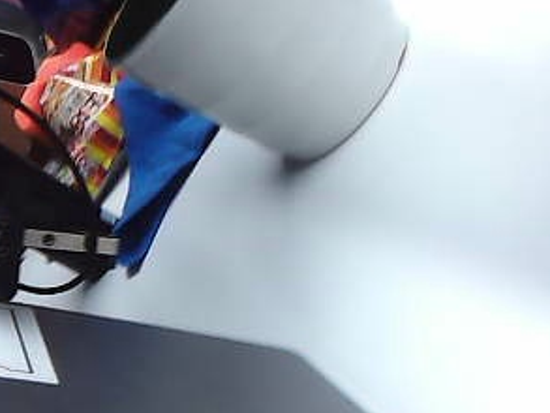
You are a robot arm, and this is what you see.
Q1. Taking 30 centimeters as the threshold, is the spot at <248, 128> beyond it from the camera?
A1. yes

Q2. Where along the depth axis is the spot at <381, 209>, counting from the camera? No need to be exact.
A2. That's 18 inches.

